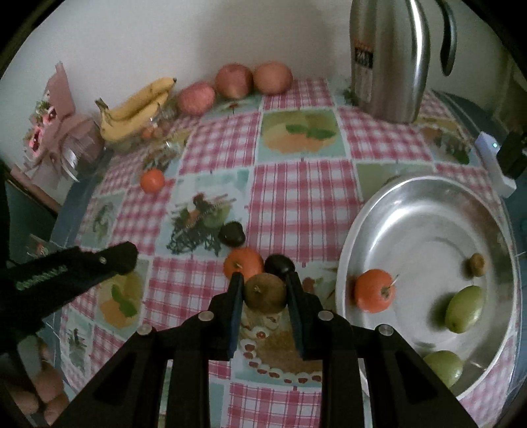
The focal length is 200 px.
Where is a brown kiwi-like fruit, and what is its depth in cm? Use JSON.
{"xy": [264, 292], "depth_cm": 10.6}
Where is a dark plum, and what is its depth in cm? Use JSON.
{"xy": [279, 264], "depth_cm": 16.5}
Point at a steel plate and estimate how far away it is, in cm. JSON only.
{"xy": [389, 211], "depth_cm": 16.6}
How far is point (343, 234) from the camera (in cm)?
18.4
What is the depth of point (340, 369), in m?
0.049
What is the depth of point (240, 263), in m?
0.168
